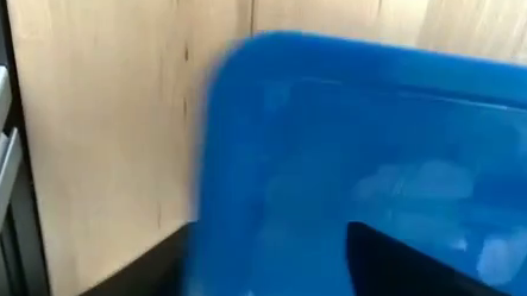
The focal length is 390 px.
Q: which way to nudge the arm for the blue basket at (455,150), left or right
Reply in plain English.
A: From what I can see, right.
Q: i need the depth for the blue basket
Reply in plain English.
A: About 105 millimeters.
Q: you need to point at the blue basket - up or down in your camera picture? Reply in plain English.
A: Up from the camera's view.
